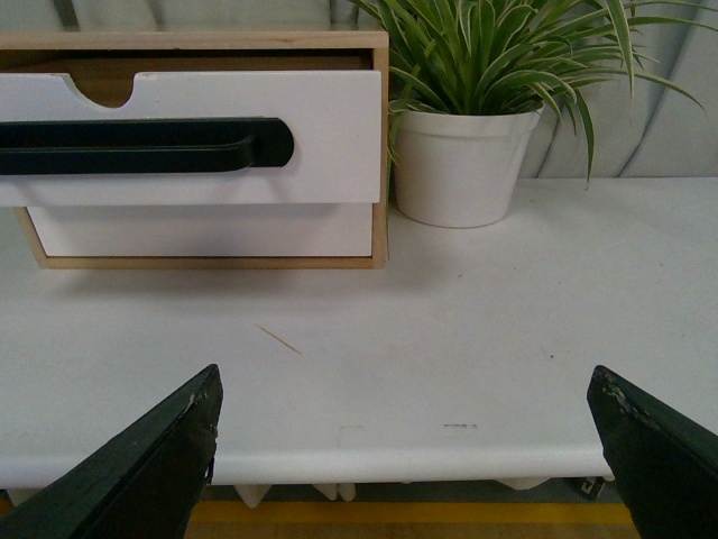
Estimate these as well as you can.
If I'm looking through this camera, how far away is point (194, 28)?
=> 56.3 centimetres
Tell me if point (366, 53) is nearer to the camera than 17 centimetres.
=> no
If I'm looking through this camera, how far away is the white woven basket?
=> not in frame
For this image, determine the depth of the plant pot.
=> 47.7 centimetres
